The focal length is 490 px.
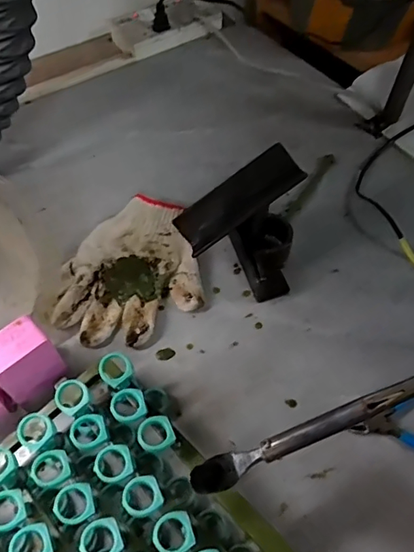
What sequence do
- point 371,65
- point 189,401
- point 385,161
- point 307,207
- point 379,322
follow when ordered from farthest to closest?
point 371,65 → point 385,161 → point 307,207 → point 379,322 → point 189,401

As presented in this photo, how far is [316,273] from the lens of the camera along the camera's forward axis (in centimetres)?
54.4

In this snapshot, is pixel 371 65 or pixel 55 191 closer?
pixel 55 191

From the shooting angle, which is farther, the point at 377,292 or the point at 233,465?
the point at 377,292

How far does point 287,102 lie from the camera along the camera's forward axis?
0.736 m

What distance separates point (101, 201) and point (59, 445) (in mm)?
308

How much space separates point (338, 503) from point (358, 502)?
1.7 cm

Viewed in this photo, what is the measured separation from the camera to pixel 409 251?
556 millimetres

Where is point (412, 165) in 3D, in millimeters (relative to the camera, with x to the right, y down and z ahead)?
(276, -148, 650)

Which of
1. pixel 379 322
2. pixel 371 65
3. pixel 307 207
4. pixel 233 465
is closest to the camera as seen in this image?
pixel 233 465

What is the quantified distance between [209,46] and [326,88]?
0.718ft

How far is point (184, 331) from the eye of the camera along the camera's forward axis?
1.653 ft

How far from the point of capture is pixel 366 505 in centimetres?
40.5

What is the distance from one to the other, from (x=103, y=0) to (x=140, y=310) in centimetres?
60.1

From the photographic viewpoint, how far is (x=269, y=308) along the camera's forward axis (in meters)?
0.523

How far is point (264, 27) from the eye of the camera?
3.163ft

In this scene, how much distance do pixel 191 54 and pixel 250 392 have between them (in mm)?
618

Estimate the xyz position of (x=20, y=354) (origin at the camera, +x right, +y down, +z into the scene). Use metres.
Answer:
(-0.159, 0.067, 0.421)

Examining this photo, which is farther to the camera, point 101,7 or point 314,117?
point 101,7

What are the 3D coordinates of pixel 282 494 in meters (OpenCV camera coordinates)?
(0.063, 0.183, 0.412)

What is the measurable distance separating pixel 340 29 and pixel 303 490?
710 millimetres

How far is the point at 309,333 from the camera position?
0.507 m

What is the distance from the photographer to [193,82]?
82.3 cm
